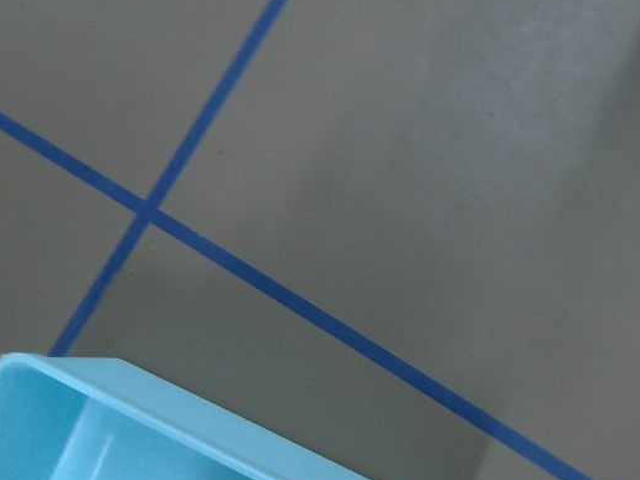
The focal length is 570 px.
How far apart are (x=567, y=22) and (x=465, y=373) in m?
0.230

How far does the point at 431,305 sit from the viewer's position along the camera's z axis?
13.84 inches

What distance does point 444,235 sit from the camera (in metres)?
0.355

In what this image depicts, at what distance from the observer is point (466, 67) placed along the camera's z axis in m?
0.364

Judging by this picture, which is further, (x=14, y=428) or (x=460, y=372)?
(x=460, y=372)

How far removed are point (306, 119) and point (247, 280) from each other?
0.360ft

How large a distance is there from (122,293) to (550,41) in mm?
315

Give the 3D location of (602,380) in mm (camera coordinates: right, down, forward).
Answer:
(169, 84, 343)

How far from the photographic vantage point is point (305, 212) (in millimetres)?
361

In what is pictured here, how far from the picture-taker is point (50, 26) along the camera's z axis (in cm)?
38.2

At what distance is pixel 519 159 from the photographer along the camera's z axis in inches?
14.06

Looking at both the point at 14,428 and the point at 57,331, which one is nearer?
the point at 14,428

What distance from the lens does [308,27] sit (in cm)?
37.3

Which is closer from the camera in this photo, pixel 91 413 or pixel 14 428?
pixel 14 428

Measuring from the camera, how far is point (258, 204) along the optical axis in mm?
363

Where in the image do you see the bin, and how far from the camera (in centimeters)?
(168, 464), 34.4 centimeters

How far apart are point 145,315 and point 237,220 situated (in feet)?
0.273

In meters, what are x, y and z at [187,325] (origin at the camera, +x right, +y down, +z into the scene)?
(-0.083, 0.054, 0.358)
